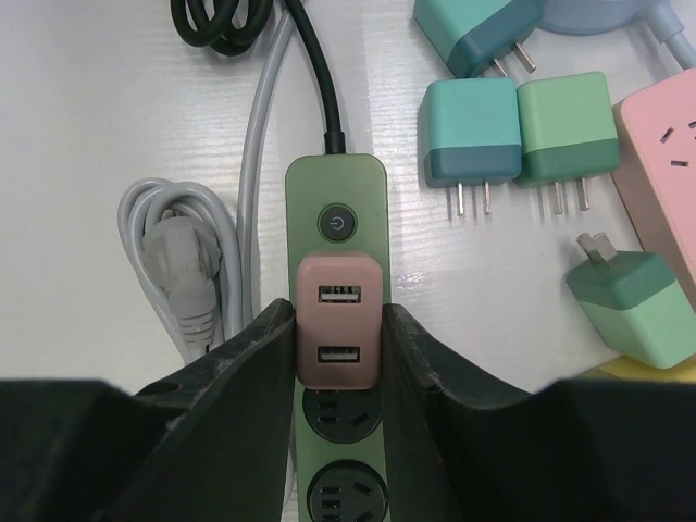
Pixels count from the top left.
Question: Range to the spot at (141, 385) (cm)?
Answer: 22.0

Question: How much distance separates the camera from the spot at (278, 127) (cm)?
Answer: 21.7

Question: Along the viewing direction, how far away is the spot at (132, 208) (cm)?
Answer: 20.7

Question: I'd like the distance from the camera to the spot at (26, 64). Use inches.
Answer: 8.6

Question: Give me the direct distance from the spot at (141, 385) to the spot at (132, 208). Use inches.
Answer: 3.6

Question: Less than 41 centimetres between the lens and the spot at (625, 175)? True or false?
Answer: True.

